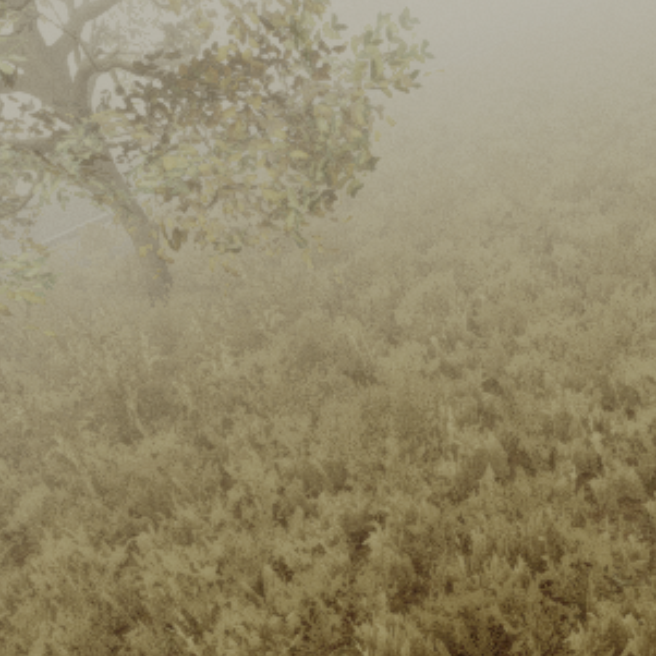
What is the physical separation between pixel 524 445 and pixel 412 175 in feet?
29.7

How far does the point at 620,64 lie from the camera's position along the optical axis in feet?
56.9

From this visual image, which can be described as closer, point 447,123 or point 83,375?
point 83,375

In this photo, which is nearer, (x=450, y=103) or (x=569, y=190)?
(x=569, y=190)

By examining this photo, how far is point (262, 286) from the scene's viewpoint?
29.2ft

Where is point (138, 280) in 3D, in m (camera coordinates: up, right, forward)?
(0.69, -2.75, 10.75)

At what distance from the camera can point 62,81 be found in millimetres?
8998

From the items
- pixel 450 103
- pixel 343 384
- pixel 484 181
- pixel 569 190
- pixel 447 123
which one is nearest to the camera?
pixel 343 384

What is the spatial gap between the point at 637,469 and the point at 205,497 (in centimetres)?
340

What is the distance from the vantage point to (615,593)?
3.73m

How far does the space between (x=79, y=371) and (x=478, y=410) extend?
14.9 feet

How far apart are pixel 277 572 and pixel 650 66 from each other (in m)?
15.6

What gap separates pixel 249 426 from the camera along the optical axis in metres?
6.10

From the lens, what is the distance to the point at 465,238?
8.99 meters

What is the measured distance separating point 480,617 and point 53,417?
5091 millimetres

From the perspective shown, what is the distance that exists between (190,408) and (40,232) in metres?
11.5

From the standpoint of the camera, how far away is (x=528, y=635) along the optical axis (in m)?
3.56

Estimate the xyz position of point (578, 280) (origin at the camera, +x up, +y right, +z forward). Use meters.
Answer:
(0.52, 2.77, 7.42)

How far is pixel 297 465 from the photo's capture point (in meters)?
5.64

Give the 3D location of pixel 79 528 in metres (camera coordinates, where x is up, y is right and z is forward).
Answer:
(-1.43, -1.73, 5.09)

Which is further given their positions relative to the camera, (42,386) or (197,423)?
(42,386)

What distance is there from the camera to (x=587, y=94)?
15.5 metres

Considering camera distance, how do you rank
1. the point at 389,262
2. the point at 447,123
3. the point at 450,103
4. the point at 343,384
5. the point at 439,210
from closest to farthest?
the point at 343,384 < the point at 389,262 < the point at 439,210 < the point at 447,123 < the point at 450,103
